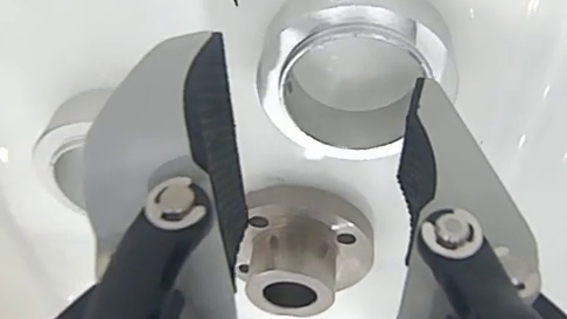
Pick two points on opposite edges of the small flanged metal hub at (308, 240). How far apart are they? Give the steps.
True size: about 4.6 cm
Opposite edges: (296, 317), (318, 187)
Size in the image = sqrt((318 - 296)^2 + (317 - 187)^2) = 132 px
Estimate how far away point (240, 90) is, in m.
0.159
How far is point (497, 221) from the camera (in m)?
0.095
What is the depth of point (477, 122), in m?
0.161
